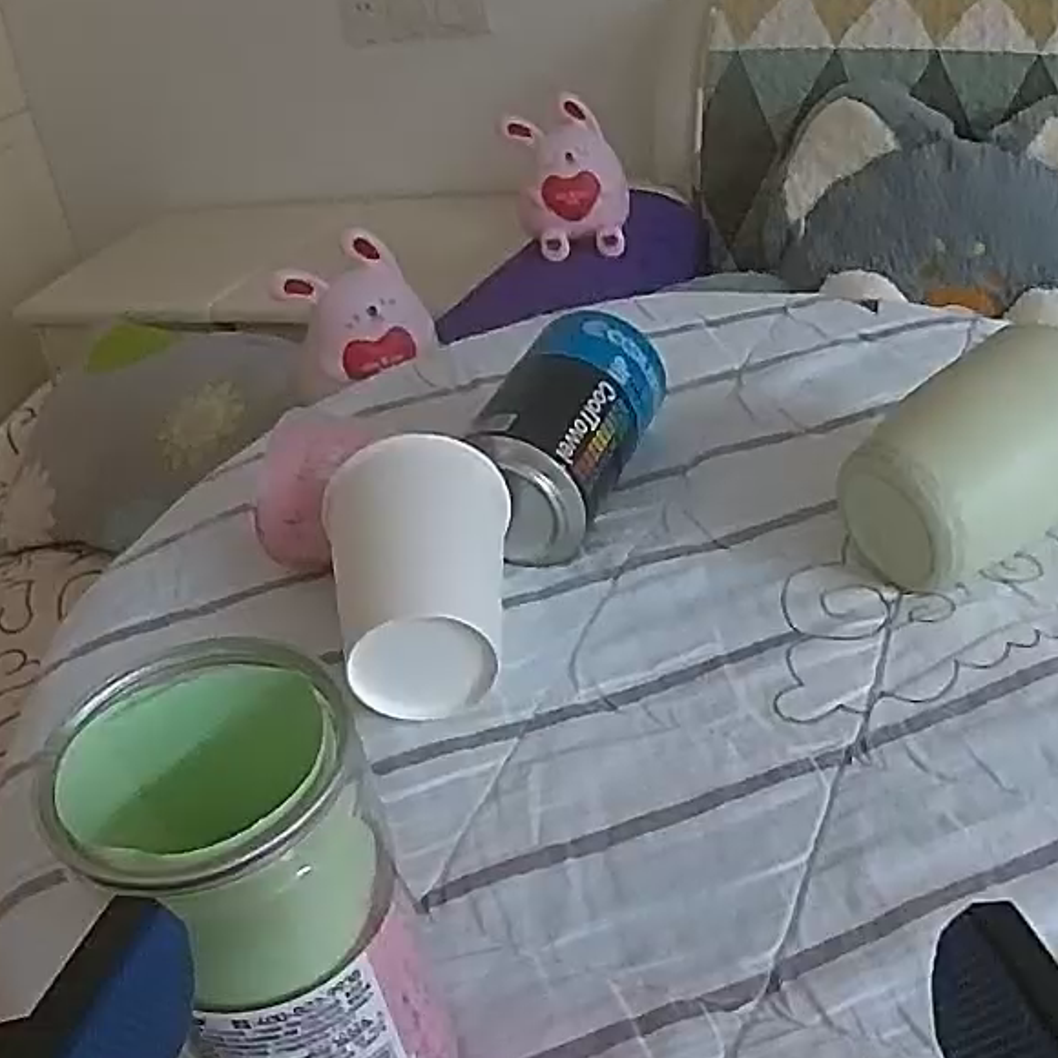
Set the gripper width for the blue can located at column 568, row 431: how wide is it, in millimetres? 59 millimetres, roughly.
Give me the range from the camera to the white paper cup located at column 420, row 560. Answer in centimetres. Roughly 37.2 centimetres from the viewpoint.
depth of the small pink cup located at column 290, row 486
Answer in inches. 17.0 inches from the camera.
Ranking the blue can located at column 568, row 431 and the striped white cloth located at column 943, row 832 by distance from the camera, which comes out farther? The blue can, I'd say.
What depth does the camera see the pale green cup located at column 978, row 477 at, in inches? Around 14.6 inches.
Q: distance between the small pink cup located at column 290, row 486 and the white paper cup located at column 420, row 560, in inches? It comes to 3.5 inches.
